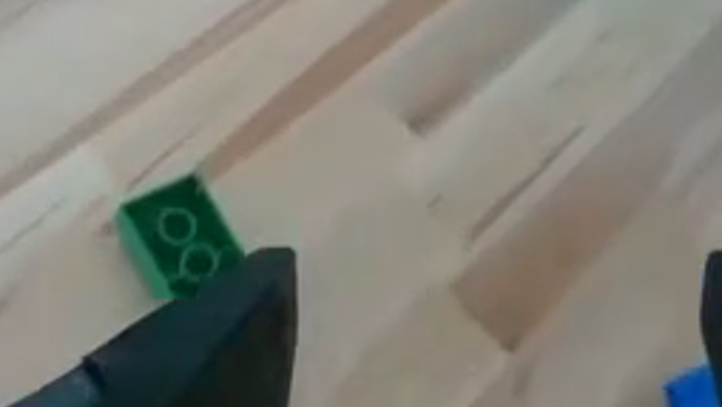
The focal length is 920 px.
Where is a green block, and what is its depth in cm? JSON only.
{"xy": [177, 237], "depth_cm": 33.5}
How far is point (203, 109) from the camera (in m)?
0.379
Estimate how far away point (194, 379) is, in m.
0.071
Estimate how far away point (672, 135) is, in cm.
45.8
